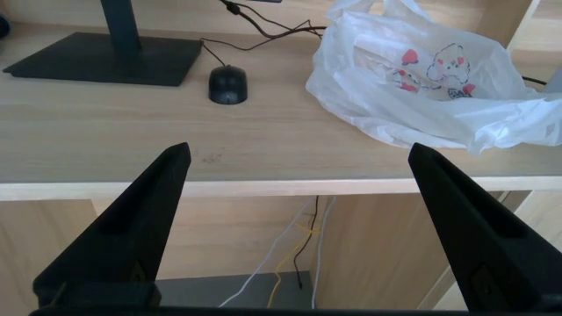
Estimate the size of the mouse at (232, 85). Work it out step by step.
Physical span ≈ 4.9 cm
Edge pixels: (209, 85), (247, 85)
Span in the image = 247 − 209 = 38 px
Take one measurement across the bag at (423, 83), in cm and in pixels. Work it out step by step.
Physical span ≈ 28.2 cm
Edge pixels: (324, 34), (546, 145)
Span in the image = √((546 − 324)² + (145 − 34)²) = 248 px
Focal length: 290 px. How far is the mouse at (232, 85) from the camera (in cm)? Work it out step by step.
Depth = focal length × physical span ÷ span in the image = 290 × 4.9 ÷ 38 = 37.4 cm
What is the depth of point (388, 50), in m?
0.504
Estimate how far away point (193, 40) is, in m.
0.528
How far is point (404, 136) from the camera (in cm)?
30.4
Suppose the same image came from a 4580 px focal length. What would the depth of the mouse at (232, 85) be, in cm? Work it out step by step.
Depth = focal length × physical span ÷ span in the image = 4580 × 4.9 ÷ 38 = 590.6 cm
